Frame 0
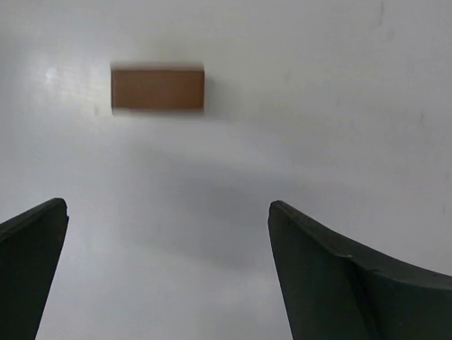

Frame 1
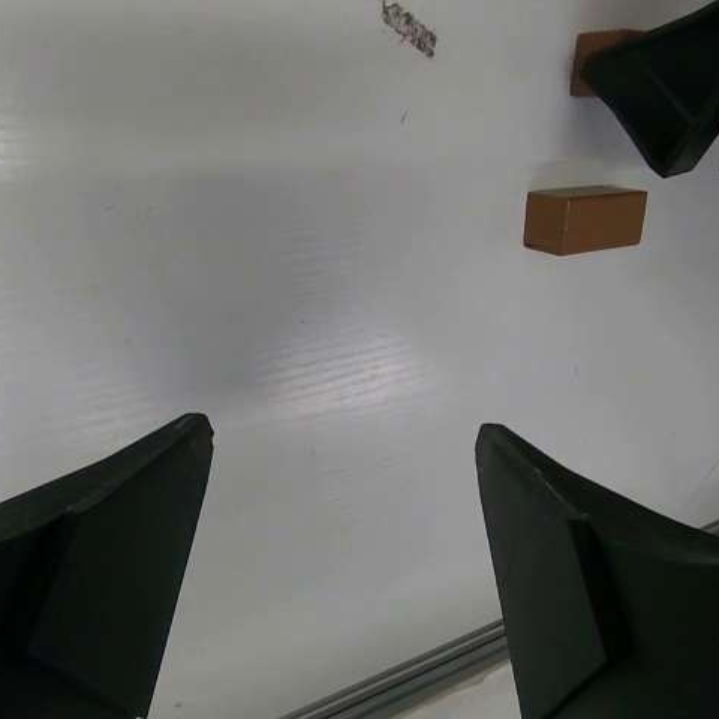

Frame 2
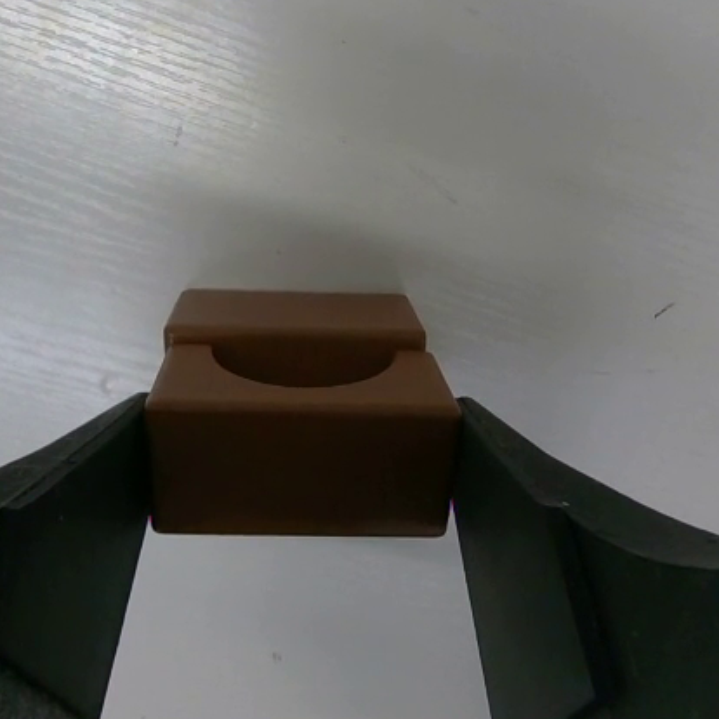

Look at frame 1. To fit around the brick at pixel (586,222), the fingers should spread 3.3 cm.
